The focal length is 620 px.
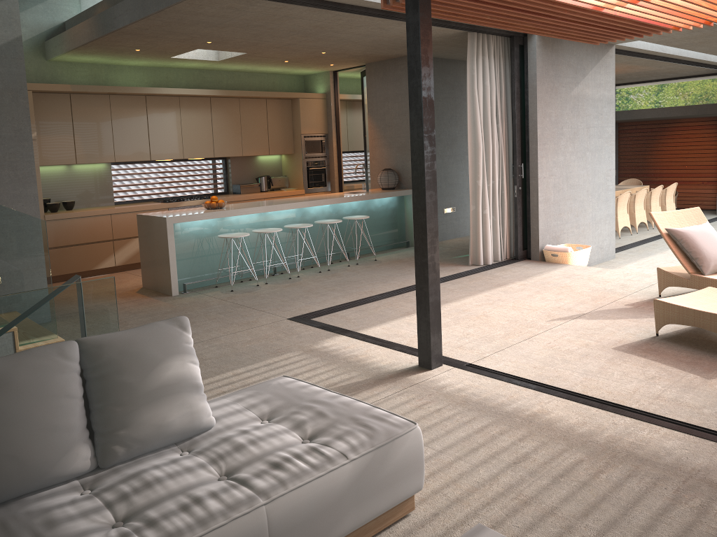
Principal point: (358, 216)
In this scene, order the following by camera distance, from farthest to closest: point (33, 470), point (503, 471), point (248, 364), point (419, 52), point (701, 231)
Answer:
point (701, 231) → point (248, 364) → point (419, 52) → point (503, 471) → point (33, 470)

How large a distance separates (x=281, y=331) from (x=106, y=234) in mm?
4192

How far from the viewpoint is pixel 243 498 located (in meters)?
2.07

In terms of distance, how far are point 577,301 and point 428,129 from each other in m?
2.89

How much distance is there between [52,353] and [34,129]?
6.46 metres

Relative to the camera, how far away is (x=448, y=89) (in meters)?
10.1

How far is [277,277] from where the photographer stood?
25.4ft

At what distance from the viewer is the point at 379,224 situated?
9.39 metres

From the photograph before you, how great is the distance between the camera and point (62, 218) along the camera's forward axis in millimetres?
8077

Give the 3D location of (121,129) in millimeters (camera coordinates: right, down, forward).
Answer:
(-3361, -1235, 8775)

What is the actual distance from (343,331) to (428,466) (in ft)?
7.70

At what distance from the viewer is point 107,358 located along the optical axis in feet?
7.92

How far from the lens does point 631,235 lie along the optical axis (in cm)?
1169

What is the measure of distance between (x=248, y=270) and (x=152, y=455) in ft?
17.4

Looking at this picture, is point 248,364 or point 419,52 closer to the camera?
point 419,52

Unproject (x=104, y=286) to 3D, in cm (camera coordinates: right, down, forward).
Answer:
(-125, 34, 304)

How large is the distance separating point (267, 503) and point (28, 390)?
935 millimetres

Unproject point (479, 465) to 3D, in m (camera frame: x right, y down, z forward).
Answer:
(0.59, 1.21, 3.00)

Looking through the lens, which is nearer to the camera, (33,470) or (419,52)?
(33,470)

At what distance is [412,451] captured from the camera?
2543 millimetres

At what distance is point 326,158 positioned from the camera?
11077 millimetres

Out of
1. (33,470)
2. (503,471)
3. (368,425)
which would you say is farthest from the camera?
(503,471)

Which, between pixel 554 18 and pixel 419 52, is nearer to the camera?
pixel 419 52
